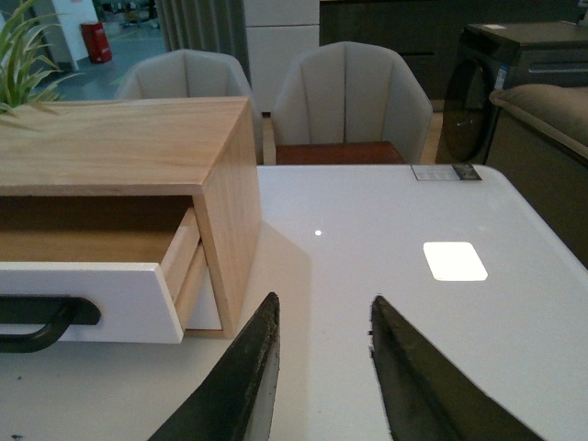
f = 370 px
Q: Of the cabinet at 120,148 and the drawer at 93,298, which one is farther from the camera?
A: Probably the cabinet.
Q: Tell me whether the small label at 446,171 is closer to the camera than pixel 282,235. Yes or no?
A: No
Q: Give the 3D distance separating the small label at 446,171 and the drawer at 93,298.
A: Estimated: 738 millimeters.
